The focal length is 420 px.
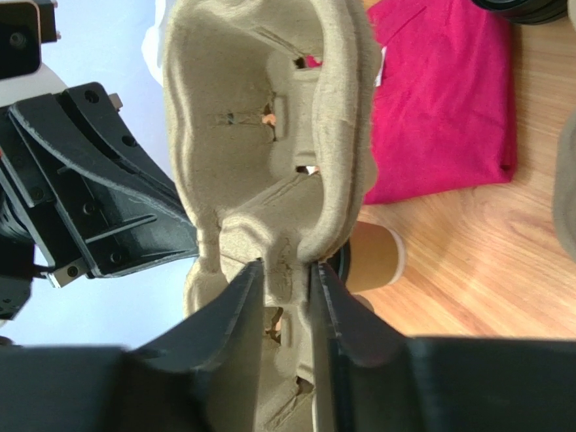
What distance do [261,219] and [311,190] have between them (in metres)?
0.026

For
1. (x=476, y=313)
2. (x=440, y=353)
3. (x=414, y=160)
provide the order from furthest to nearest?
(x=414, y=160), (x=476, y=313), (x=440, y=353)

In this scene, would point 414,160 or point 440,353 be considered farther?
point 414,160

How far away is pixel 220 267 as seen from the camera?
0.189 meters

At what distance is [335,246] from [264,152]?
0.245 ft

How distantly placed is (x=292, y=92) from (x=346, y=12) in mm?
69

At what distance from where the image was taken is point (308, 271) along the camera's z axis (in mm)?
149

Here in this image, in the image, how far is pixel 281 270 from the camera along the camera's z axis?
0.156 meters

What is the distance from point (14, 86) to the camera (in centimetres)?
22.5

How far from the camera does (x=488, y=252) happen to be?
1.158 feet

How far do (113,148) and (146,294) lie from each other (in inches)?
32.28

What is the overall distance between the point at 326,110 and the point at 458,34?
307mm

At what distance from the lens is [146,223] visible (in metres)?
0.211

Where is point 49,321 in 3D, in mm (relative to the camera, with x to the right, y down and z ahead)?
(-518, 228, 904)

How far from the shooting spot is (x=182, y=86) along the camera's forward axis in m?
0.173

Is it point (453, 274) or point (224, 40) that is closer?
point (224, 40)

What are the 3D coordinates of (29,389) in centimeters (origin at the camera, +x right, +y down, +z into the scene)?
(-2.0, 1.3, 3.2)

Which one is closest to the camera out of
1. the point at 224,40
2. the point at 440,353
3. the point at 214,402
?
the point at 440,353

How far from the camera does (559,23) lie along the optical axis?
31.4 centimetres

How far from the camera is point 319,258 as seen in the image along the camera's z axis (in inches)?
5.63

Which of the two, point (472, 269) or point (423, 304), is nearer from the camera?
point (472, 269)

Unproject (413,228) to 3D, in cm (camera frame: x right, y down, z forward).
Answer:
(12.6, 1.2, 42.5)

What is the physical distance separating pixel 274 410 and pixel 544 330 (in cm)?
23.0
